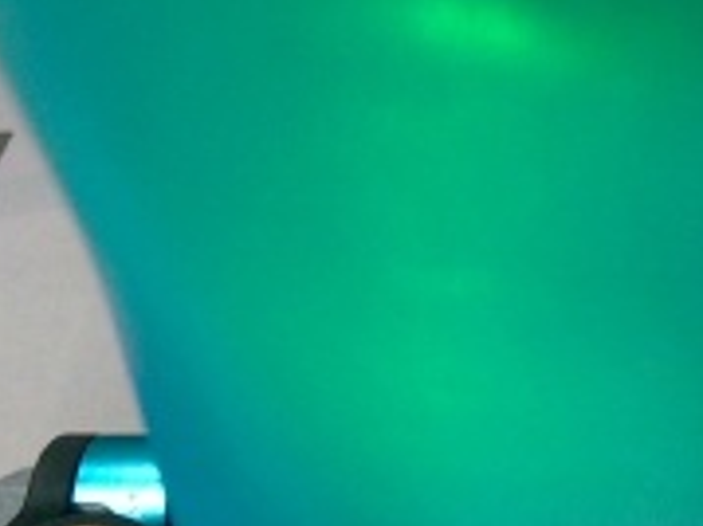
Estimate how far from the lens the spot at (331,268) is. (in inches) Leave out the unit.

1.7

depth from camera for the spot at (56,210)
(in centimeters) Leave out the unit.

171.2

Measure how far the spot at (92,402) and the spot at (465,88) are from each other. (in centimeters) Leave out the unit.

135.2

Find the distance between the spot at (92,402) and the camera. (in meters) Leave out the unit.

1.311

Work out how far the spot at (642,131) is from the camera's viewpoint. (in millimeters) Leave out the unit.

38

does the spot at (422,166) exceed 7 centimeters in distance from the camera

Nope.

